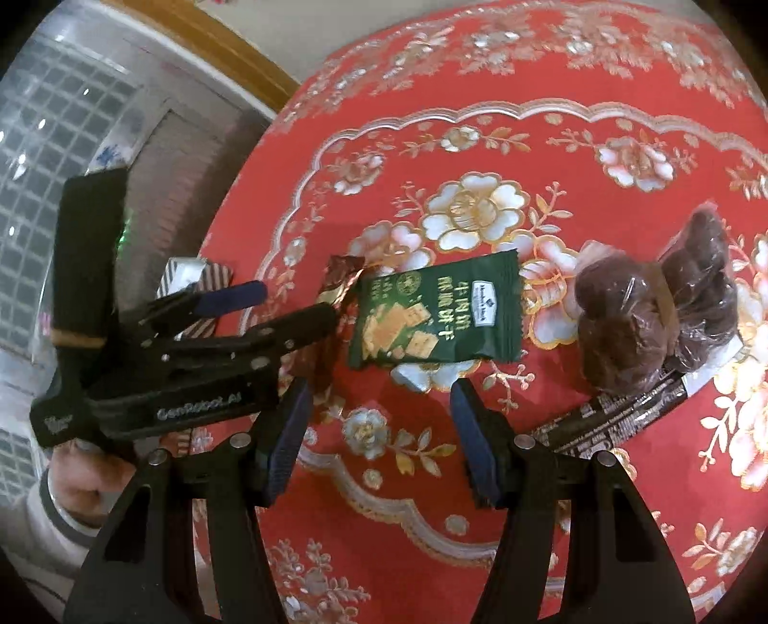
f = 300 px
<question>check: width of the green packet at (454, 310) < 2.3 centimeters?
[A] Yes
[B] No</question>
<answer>B</answer>
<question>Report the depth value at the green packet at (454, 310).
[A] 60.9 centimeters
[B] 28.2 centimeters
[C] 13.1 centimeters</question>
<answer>C</answer>
